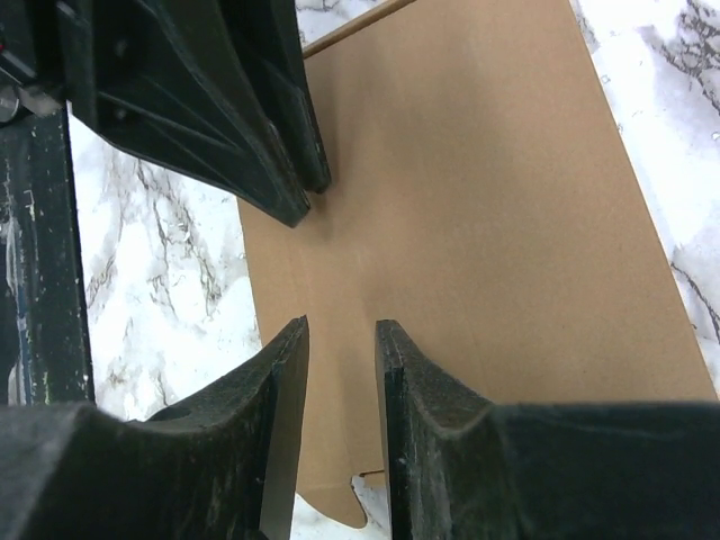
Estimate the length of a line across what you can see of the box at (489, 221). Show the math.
True span ~ 16.0 cm
Endpoints: (256, 306), (631, 171)
Apparent span = sqrt((631 - 256)**2 + (306 - 171)**2) = 399 px
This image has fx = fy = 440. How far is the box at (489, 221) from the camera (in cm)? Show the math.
Depth = focal length * true span / apparent span = 440 * 16.0 / 399 = 17.6 cm
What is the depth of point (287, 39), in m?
0.147
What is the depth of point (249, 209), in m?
0.211
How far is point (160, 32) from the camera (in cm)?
12.9
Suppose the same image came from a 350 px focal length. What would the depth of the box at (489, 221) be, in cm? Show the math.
Depth = focal length * true span / apparent span = 350 * 16.0 / 399 = 14.0 cm
